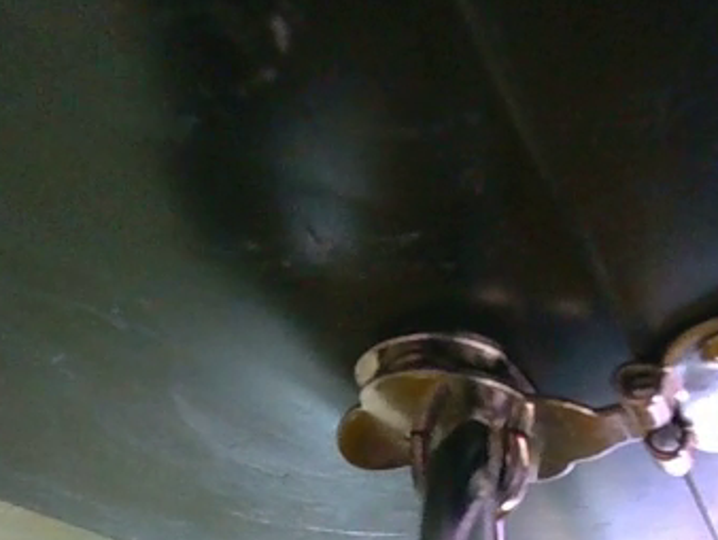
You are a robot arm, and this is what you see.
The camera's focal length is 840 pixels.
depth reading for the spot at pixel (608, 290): 0.066 m.
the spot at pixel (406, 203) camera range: 0.061 m.
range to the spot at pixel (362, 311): 0.073 m.
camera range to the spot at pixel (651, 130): 0.053 m.
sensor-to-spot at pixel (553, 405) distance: 0.079 m.
